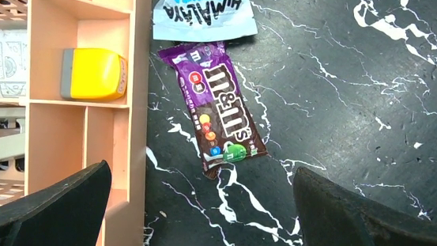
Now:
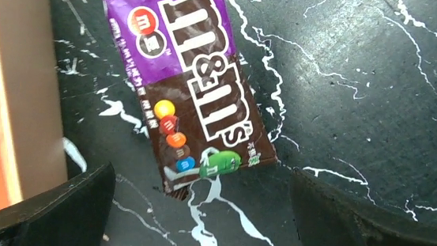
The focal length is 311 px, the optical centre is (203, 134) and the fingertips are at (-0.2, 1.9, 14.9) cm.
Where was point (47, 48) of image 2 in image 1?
[145, 96]
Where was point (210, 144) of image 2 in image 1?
[228, 139]
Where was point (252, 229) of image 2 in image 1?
[258, 205]
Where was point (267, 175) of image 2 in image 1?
[264, 165]
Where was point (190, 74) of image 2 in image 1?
[217, 101]
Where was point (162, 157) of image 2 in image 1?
[202, 148]
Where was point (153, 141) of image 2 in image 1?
[198, 139]
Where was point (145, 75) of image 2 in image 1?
[195, 102]
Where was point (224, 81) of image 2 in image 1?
[234, 106]
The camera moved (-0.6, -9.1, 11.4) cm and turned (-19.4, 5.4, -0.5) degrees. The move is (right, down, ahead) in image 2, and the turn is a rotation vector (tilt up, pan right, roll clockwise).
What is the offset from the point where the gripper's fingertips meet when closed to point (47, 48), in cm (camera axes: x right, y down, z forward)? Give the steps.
In image 1: (145, 96)
Lens distortion: small
Without the rotation = (145, 96) rotated by (19.4, -5.4, 0.5) degrees = (106, -23)
Shift in y = -23 − 48 = -71 px
Pixels from centre = -23 − 134 = -157 px
Depth = (focal length × move down − pixels from centre × move ahead) ÷ shift = (311 × (-9.1) − (-157) × 11.4) ÷ (-71) = (-2830.1 − (-1789.8)) ÷ (-71) = -1040.3 ÷ (-71) = 14.7 cm
Right of the camera = (x − centre x) × depth ÷ focal length = (47 − 203) × 14.7 ÷ 311 = -7.4 cm
Down from the camera = (y − centre y) × depth ÷ focal length = (48 − 134) × 14.7 ÷ 311 = -4.1 cm
Offset = (right, down, depth) − fingertips = (-7.4, -4.1, 14.7) − (-0.2, 1.9, 14.9) = (-7.2, -6.0, -0.2) cm
If I closed now, would that point be between the fingertips? no
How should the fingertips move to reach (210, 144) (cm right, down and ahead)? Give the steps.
In image 1: (228, 139)
Lens distortion: small
Without the rotation = (228, 139) rotated by (19.4, -5.4, 0.5) degrees = (199, 30)
Shift in y = 30 − 144 = -114 px
Pixels from centre = 30 − 134 = -104 px
Depth = (focal length × move down − pixels from centre × move ahead) ÷ shift = (311 × (-9.1) − (-104) × 11.4) ÷ (-114) = (-2830.1 − (-1185.6)) ÷ (-114) = -1644.5 ÷ (-114) = 14.4 cm
Right of the camera = (x − centre x) × depth ÷ focal length = (210 − 203) × 14.4 ÷ 311 = 0.3 cm
Down from the camera = (y − centre y) × depth ÷ focal length = (144 − 134) × 14.4 ÷ 311 = 0.5 cm
Offset = (right, down, depth) − fingertips = (0.3, 0.5, 14.4) − (-0.2, 1.9, 14.9) = (0.5, -1.4, -0.5) cm
If I closed now, would that point be between the fingertips? maybe
